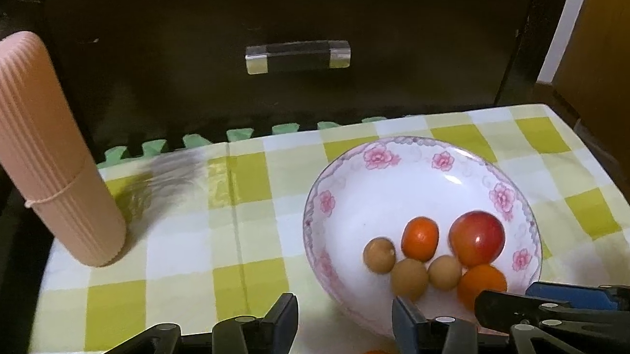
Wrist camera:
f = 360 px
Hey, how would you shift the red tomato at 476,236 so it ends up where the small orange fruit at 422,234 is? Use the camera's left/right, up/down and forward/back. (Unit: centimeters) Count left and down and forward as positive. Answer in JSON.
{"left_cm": 3.8, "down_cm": -0.1, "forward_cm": 0.7}
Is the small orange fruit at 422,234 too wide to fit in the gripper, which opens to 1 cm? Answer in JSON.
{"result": true}
